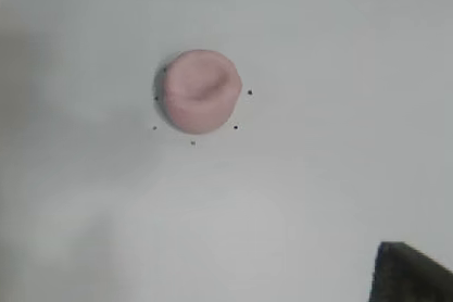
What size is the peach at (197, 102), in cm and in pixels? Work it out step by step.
Real size ~ 6.5 cm
Edges: (197, 50), (197, 134)
Size in the image = 134 - 50 = 84 px
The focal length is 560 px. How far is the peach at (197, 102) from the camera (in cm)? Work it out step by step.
Depth = focal length * real size / size in the image = 560 * 6.5 / 84 = 43.3 cm
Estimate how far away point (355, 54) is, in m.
0.475
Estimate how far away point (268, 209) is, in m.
0.415
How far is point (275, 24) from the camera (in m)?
0.496
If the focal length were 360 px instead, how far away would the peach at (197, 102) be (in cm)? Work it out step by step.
Depth = focal length * real size / size in the image = 360 * 6.5 / 84 = 27.9 cm
